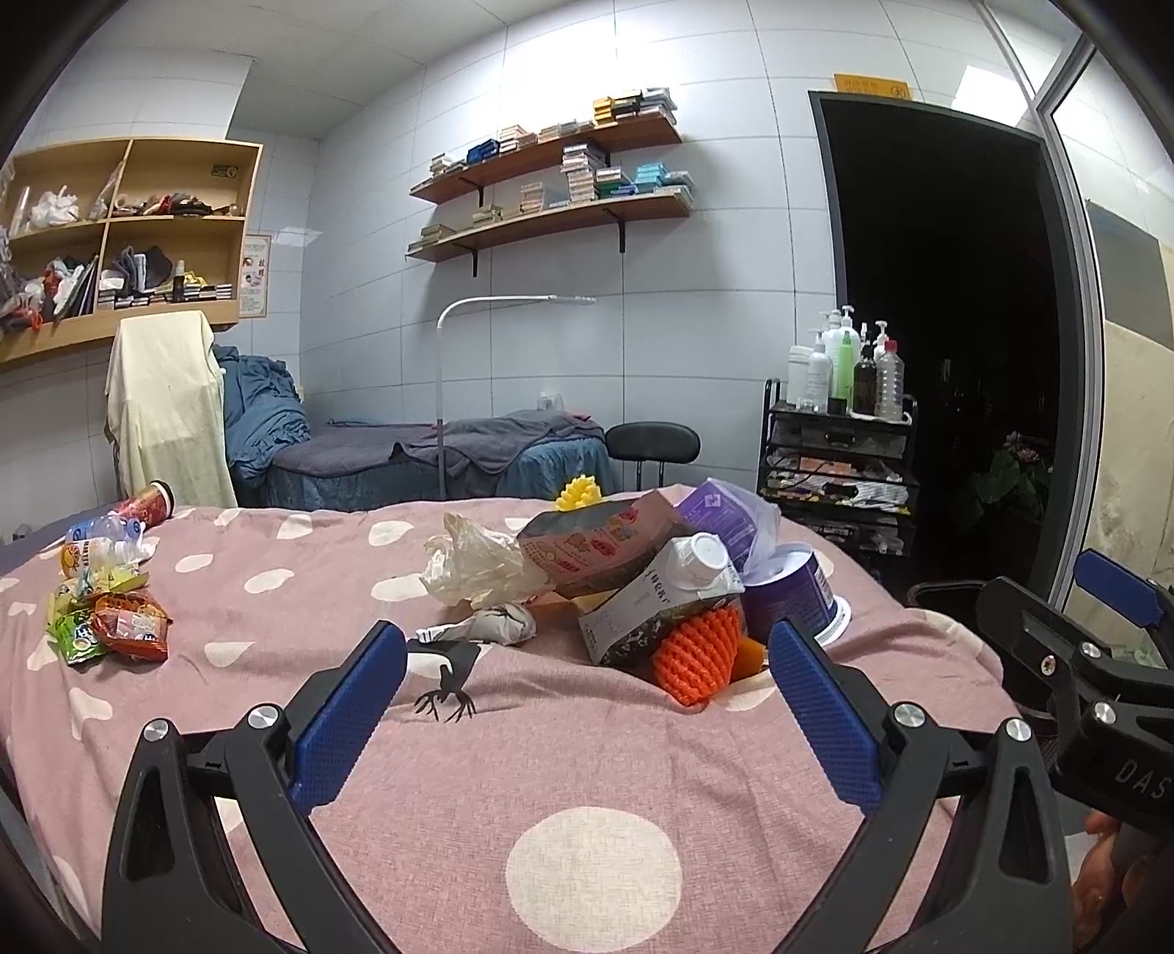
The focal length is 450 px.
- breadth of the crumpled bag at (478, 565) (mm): 91
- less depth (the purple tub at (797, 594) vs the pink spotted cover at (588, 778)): pink spotted cover
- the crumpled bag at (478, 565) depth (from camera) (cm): 28.9
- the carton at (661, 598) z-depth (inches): 10.9
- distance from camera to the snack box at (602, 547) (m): 0.293
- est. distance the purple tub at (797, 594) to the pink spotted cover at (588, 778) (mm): 189
